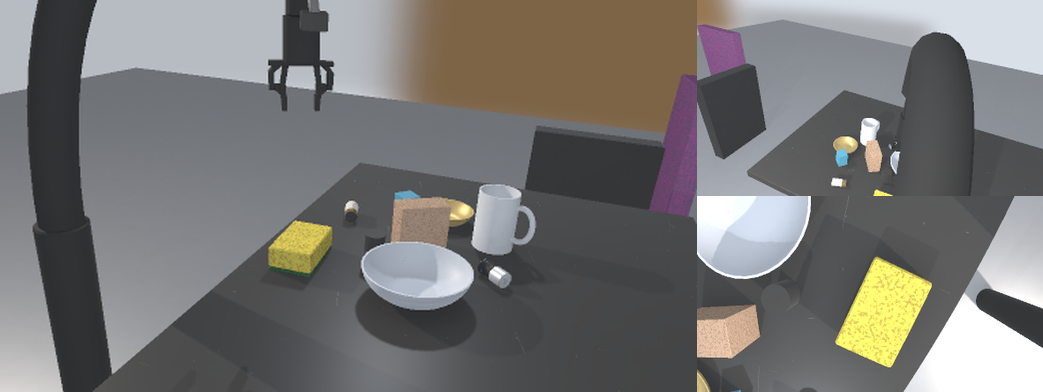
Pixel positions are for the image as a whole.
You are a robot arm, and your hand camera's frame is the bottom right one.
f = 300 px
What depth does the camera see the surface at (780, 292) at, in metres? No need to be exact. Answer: 0.33 metres
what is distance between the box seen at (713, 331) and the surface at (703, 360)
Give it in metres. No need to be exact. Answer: 0.14 metres
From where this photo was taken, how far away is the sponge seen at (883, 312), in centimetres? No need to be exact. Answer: 34 centimetres
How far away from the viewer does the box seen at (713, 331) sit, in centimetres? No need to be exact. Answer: 30 centimetres
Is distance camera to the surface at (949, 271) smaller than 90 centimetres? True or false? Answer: True
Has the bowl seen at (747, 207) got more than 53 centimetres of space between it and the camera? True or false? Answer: False
